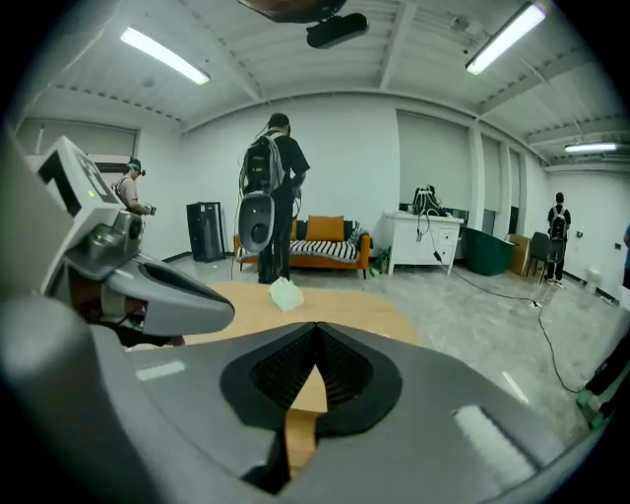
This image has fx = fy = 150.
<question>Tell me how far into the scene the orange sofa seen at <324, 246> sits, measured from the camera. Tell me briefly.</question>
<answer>That's 1.74 m.</answer>
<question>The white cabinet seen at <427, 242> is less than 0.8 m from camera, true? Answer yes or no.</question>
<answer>no</answer>
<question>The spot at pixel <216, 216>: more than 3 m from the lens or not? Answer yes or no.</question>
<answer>no</answer>
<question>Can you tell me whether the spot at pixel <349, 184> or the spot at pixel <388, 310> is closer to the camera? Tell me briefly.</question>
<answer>The spot at pixel <388, 310>, it seems.</answer>
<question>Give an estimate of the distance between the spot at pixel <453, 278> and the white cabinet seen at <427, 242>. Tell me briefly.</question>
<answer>It's about 0.64 m.</answer>
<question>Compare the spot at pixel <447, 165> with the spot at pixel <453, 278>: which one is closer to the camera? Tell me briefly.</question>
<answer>I'd say the spot at pixel <453, 278>.</answer>
